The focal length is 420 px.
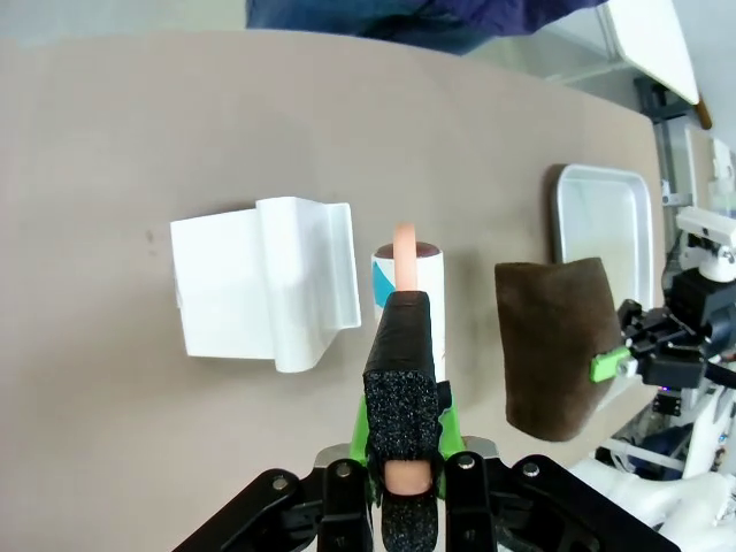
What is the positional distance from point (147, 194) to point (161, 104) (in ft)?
0.24

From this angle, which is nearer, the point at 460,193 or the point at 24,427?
the point at 24,427

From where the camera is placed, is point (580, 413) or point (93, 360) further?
point (580, 413)

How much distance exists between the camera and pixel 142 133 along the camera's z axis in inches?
10.69

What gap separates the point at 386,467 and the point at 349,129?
1.026 ft

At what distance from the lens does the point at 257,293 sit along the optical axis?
268 mm

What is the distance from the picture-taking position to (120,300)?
0.27 metres

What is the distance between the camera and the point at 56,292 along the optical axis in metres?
0.25

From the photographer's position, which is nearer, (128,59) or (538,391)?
(128,59)

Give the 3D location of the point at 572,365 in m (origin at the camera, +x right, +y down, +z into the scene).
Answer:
(0.177, 0.072, 0.330)

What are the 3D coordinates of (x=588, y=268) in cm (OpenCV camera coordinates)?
(18.2, -1.1, 31.4)

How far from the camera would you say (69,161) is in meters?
0.24

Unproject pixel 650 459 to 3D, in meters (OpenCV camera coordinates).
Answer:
(1.415, 0.892, 1.628)

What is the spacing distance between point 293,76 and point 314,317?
21.0 cm

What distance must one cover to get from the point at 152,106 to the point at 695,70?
3.67m

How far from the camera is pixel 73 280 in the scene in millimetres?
254

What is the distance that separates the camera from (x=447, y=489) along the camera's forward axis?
92mm

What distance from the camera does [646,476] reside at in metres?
1.77

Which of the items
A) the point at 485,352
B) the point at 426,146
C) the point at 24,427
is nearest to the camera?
the point at 24,427

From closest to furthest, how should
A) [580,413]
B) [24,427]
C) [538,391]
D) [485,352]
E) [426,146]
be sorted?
[24,427] → [580,413] → [538,391] → [426,146] → [485,352]

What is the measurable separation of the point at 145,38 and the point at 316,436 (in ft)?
1.23

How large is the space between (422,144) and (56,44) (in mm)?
350

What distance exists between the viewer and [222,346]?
0.940 ft
